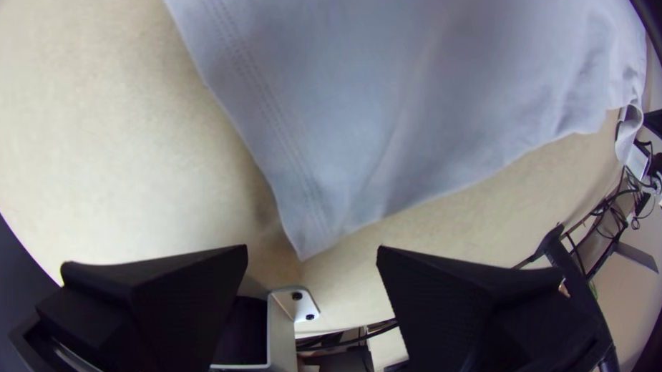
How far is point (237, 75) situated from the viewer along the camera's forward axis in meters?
0.08

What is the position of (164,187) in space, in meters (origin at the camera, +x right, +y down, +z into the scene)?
(-0.078, 0.001, 0.097)

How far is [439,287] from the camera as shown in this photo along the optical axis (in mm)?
63

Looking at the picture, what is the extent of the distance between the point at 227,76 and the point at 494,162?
0.14 meters

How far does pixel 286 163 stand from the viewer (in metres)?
0.10

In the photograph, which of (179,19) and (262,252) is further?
(262,252)

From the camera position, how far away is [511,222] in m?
0.17

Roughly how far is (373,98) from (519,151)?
0.11 meters

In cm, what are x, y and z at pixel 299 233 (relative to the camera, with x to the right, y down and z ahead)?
(-1.6, 2.5, 12.6)

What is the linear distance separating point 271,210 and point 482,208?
134mm

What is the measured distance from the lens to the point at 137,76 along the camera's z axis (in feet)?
0.21

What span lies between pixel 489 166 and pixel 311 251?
0.12 meters

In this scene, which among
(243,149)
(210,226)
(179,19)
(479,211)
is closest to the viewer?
(179,19)

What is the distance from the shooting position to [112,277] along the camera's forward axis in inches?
1.54

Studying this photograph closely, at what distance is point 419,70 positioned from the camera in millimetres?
85

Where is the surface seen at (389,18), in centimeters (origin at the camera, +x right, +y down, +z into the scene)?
(2.2, -5.9, 7.1)

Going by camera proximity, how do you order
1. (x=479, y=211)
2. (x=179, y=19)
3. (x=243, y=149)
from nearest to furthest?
(x=179, y=19)
(x=243, y=149)
(x=479, y=211)

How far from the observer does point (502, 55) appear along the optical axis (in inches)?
3.25

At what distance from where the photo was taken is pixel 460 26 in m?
0.07

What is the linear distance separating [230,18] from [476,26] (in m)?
0.10

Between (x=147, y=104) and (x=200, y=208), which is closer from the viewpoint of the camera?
(x=147, y=104)

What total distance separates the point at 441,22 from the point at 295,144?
0.256 feet

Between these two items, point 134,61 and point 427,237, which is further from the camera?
point 427,237
